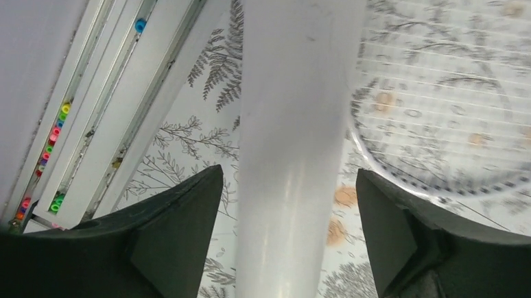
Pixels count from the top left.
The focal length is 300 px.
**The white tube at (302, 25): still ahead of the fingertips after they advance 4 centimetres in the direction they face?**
yes

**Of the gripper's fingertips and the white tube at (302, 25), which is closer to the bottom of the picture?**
the gripper's fingertips

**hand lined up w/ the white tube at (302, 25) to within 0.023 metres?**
no

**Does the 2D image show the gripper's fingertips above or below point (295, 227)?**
above

